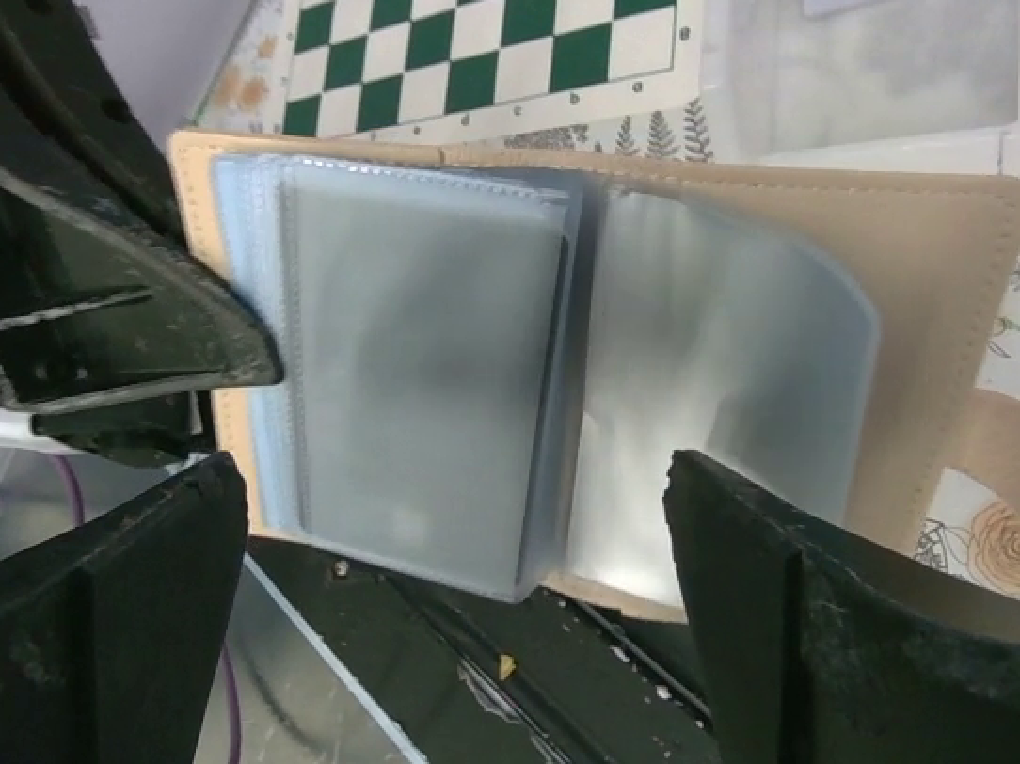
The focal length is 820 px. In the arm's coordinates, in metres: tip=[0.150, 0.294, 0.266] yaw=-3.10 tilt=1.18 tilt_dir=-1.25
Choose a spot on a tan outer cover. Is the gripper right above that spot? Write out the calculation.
Tan outer cover: pixel (919, 230)
Going straight down, the gripper lands at: (496, 476)
Gap right in the picture ~ 0.078 m
Gap up in the picture ~ 0.037 m
Picture right, in the arm's axes = (cos(yaw), sin(yaw)) = (cos(-3.10), sin(-3.10)) = (-0.999, -0.042)
Picture up, in the arm's axes = (-sin(yaw), cos(yaw)) = (0.042, -0.999)
Move = gap right * picture right + gap up * picture up = 0.078 * (-0.999, -0.042) + 0.037 * (0.042, -0.999) = (-0.076, -0.040) m
New position = tip + move = (0.150, 0.294) + (-0.076, -0.040) = (0.074, 0.254) m
Length of the move = sqrt((-0.076)**2 + (-0.040)**2) = 0.086 m
Lined up (within 0.02 m)? 0.086 >= 0.02, so no
